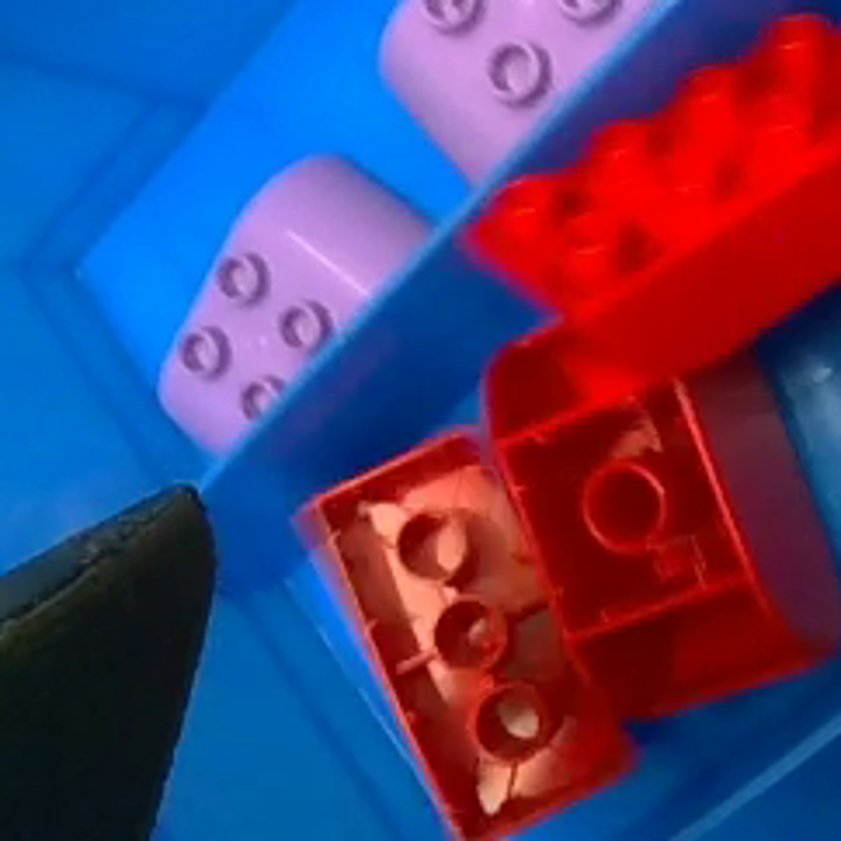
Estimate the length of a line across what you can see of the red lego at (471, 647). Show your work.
Physical span ≈ 5.8 cm
Edges: (383, 471), (551, 807)
Span in pixels = √((551 - 383)² + (807 - 471)²) = 376 px
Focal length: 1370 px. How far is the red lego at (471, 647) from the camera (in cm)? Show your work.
Depth = focal length × physical span / span in pixels = 1370 × 5.8 / 376 = 21.1 cm
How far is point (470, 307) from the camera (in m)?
0.21
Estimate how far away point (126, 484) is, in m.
0.25
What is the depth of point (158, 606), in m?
0.13
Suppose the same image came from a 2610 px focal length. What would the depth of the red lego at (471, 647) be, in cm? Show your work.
Depth = focal length × physical span / span in pixels = 2610 × 5.8 / 376 = 40.3 cm
